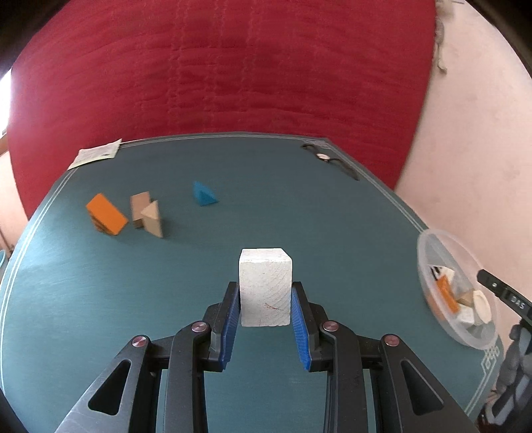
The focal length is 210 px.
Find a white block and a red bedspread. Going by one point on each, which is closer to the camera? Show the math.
White block: pixel (265, 269), depth ≈ 11.1 cm
Red bedspread: pixel (340, 71), depth ≈ 46.0 cm
Depths: 11.1 < 46.0
Closer to the camera: white block
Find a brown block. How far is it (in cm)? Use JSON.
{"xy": [141, 200], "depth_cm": 23.9}
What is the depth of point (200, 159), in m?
0.376
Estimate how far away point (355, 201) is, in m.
0.343
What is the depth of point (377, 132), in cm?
64.2
